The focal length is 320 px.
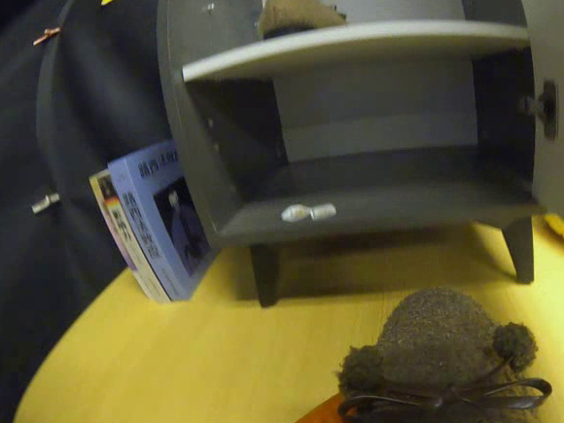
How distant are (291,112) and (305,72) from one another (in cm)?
9.4

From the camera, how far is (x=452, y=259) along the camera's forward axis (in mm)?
397

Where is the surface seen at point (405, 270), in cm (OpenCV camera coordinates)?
(16.9, 9.3, 40.7)

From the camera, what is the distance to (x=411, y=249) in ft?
1.466

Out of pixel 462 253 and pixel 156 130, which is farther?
pixel 156 130

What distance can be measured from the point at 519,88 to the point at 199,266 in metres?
0.551

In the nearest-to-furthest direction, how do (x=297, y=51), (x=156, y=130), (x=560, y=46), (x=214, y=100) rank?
(x=560, y=46) → (x=297, y=51) → (x=214, y=100) → (x=156, y=130)

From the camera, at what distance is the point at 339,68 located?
473 mm

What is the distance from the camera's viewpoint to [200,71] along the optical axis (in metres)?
0.294

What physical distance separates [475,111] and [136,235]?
571 mm

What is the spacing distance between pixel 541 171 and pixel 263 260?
0.351 metres

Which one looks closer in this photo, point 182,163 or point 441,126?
point 182,163

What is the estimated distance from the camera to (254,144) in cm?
47.7

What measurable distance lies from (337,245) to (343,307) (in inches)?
6.29

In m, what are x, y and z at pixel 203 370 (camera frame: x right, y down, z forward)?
(-0.111, 0.212, 0.340)

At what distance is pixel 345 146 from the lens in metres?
0.550

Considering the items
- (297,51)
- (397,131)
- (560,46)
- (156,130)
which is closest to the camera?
(560,46)

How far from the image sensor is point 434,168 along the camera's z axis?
0.391 m

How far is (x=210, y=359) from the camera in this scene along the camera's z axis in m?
0.356

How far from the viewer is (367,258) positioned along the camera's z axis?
18.13 inches

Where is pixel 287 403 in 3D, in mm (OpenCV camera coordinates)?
(-10, 215, 267)

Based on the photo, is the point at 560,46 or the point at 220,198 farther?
the point at 220,198

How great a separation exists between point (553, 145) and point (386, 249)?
31.4 centimetres
